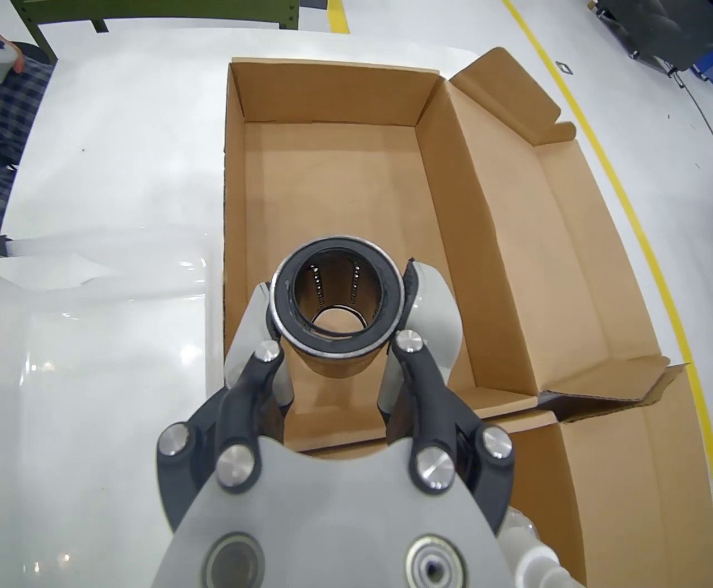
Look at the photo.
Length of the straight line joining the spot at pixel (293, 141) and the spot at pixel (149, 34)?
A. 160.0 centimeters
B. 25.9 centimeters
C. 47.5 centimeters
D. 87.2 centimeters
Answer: B. 25.9 centimeters
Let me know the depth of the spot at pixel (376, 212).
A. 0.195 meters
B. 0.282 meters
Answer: B. 0.282 meters
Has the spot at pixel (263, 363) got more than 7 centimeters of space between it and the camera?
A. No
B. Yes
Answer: B. Yes
